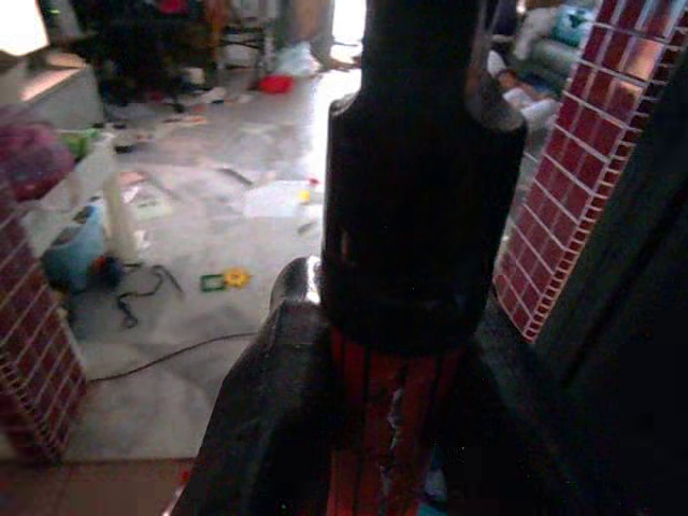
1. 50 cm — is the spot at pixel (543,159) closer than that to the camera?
no
